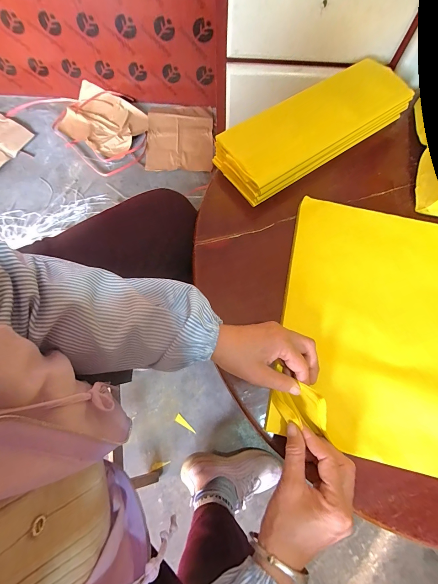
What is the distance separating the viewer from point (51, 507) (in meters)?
0.198

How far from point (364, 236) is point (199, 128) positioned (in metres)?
0.996

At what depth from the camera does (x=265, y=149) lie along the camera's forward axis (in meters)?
0.424

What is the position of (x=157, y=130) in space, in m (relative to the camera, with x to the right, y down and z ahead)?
(-0.257, -0.681, 1.158)

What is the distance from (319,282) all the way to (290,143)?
22.4cm

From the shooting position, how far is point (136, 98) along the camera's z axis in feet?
4.118

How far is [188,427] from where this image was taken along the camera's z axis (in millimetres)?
806

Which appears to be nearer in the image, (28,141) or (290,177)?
(290,177)

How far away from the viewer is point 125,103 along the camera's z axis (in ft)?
3.946

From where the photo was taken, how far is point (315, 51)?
548 mm

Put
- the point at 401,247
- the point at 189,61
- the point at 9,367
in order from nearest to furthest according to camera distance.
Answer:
the point at 9,367, the point at 401,247, the point at 189,61

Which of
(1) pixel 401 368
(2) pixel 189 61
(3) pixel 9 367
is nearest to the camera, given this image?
(3) pixel 9 367

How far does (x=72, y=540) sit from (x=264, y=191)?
0.452 meters

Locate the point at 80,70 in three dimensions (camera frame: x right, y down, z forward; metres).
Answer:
(-0.573, -0.919, 1.138)

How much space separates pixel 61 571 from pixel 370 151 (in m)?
0.677

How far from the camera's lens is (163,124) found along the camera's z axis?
116.1 cm

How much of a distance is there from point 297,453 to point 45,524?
234 mm

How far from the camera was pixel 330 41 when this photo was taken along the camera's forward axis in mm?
527

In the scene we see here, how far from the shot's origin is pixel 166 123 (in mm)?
1163

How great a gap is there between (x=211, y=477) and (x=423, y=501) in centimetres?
45.9

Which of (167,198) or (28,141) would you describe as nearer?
(167,198)

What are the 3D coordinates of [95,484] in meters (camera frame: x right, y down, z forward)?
(-0.103, 0.161, 0.229)

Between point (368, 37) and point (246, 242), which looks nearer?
point (246, 242)
